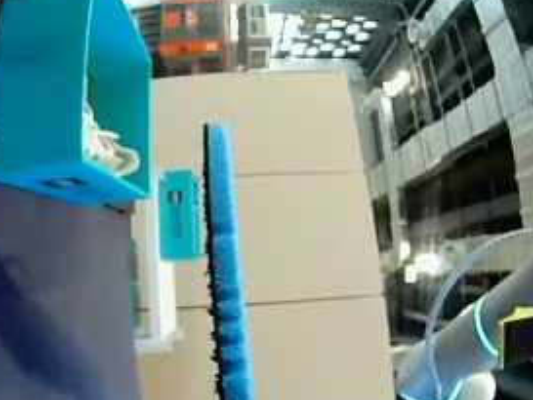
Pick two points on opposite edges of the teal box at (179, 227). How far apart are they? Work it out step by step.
True size ≈ 40.6 cm
Edges: (178, 170), (181, 260)
Apparent size = √((181 - 178)² + (260 - 170)²) = 90 px
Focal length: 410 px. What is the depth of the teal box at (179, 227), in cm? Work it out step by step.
Distance = focal length × true size / apparent size = 410 × 40.6 / 90 = 185.0 cm
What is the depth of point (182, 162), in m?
2.52
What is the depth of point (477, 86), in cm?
525.8
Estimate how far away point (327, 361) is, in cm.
228.8
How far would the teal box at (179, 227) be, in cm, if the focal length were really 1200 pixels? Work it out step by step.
Distance = focal length × true size / apparent size = 1200 × 40.6 / 90 = 541.3 cm
